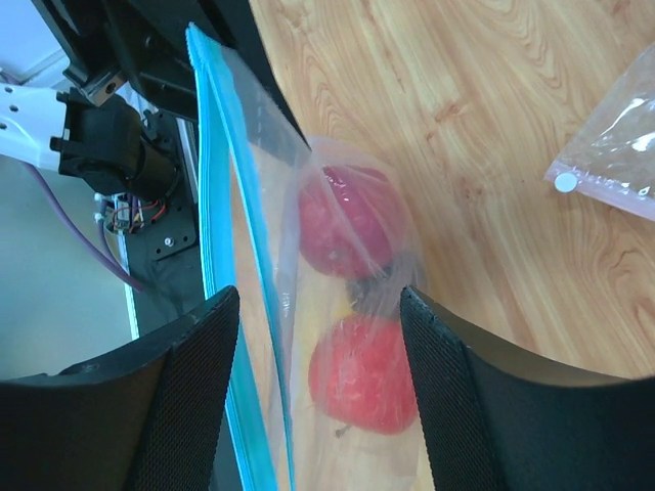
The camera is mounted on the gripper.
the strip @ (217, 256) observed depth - 0.15 m
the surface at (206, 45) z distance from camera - 0.14 m
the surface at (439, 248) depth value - 0.38 m
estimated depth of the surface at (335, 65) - 0.46 m
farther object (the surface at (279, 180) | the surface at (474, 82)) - the surface at (474, 82)
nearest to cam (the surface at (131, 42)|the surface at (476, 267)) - the surface at (131, 42)
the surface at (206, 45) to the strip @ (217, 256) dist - 0.08 m
